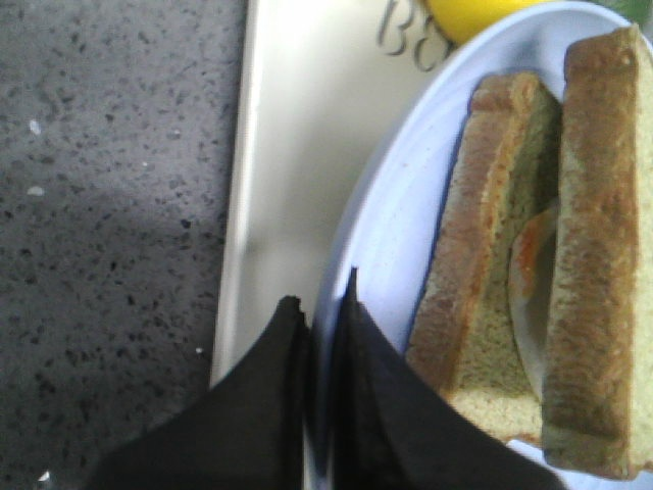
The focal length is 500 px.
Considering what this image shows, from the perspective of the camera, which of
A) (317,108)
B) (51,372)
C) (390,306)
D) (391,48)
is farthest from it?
(391,48)

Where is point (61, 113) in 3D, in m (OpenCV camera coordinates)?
(-0.071, -0.029, 0.135)

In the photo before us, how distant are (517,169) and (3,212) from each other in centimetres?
14.7

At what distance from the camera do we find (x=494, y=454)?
0.06 meters

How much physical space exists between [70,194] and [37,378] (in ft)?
0.15

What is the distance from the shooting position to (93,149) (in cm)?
13.9

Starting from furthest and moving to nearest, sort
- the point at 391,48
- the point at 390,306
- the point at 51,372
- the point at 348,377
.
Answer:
the point at 391,48, the point at 390,306, the point at 51,372, the point at 348,377

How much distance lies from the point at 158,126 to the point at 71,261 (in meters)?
0.05

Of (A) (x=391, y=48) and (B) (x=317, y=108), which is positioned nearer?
(B) (x=317, y=108)

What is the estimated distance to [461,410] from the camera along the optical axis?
5.84 inches

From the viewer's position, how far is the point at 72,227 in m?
0.13

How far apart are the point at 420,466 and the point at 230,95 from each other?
0.450 feet

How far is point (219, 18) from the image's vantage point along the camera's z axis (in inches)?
6.63

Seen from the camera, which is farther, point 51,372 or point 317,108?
point 317,108

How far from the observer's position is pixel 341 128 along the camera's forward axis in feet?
0.66

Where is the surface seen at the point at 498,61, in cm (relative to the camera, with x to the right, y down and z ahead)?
(5.7, -5.4, 16.9)

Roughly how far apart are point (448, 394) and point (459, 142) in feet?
0.27

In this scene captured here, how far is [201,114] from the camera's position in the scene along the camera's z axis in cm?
16.1

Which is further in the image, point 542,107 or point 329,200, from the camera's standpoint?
point 329,200

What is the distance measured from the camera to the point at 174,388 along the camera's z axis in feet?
0.48

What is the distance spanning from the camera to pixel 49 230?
130 millimetres

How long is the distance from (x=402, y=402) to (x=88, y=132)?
4.42 inches

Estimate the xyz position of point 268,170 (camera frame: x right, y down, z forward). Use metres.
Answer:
(-0.021, -0.018, 0.175)
